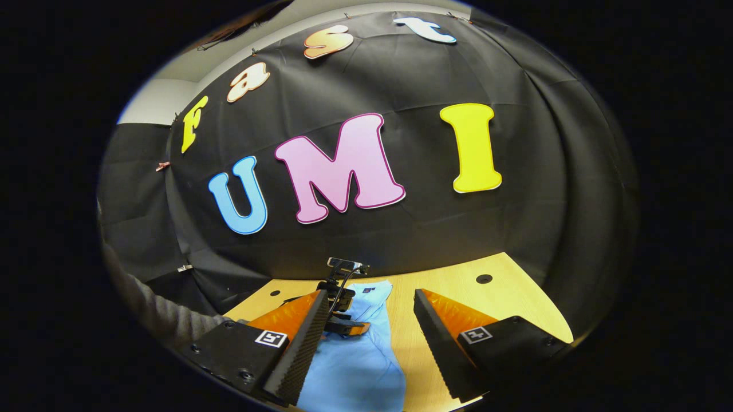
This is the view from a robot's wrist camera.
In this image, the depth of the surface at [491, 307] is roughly 0.314m.
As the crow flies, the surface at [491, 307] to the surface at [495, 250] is 0.308m.
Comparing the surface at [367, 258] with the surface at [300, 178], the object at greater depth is the surface at [367, 258].
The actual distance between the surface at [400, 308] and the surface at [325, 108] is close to 0.694m.
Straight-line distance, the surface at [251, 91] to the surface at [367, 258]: 0.873m.
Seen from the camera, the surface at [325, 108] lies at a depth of 0.460m.
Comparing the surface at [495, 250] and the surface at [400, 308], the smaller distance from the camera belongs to the surface at [400, 308].
